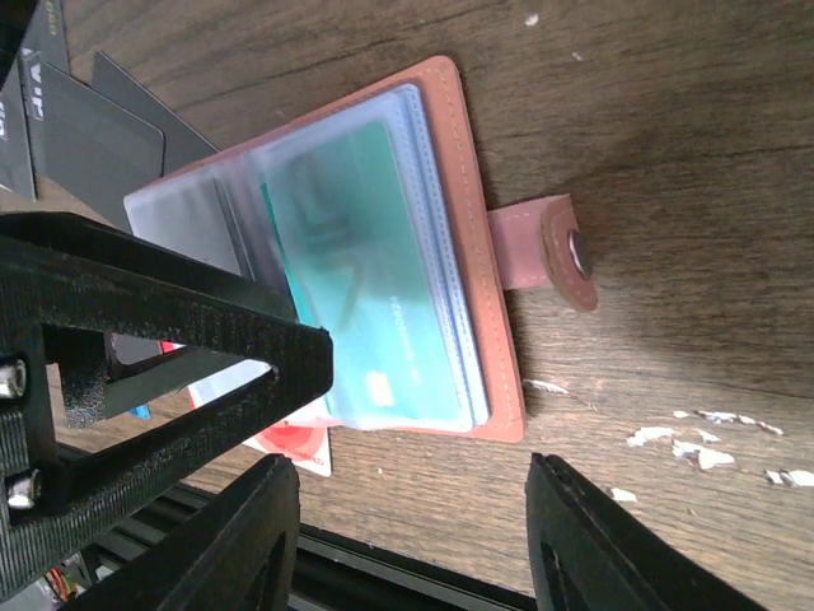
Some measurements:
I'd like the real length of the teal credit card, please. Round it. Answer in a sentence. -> The longest visible dimension of the teal credit card is 0.09 m.
